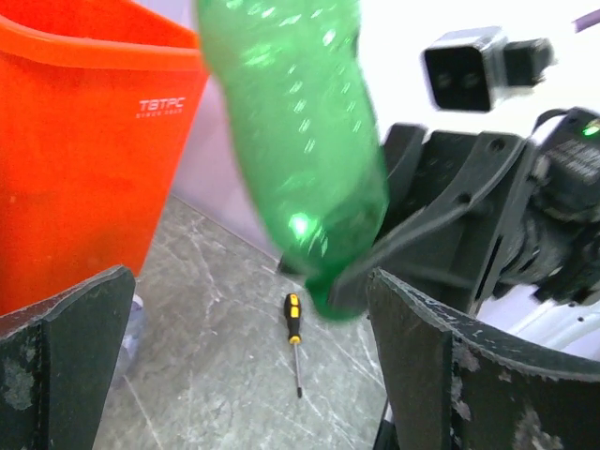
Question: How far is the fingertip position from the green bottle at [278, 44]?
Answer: About 8.5 centimeters.

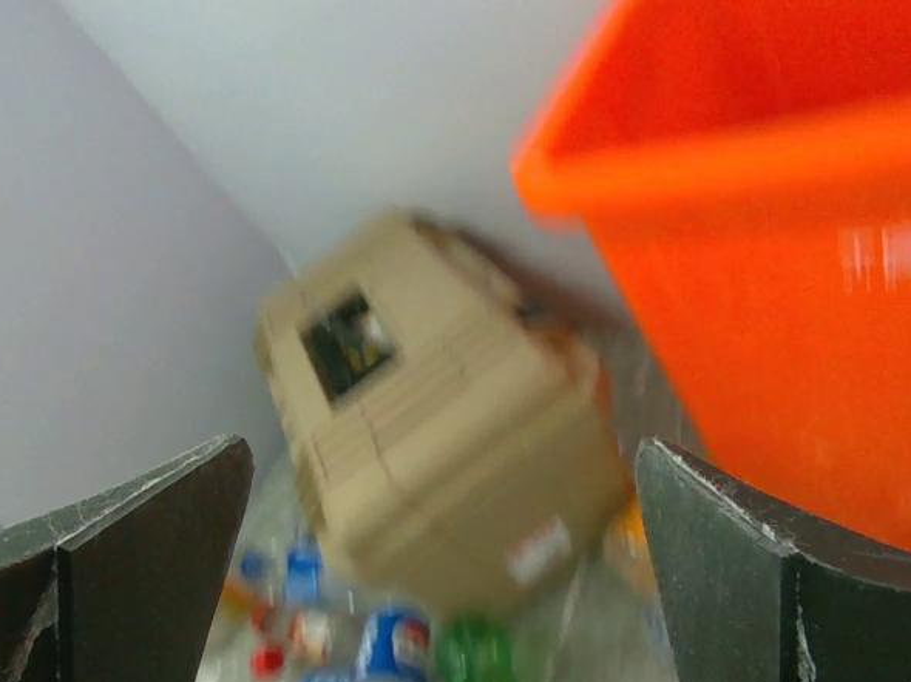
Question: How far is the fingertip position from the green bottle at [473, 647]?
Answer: About 43.6 centimeters.

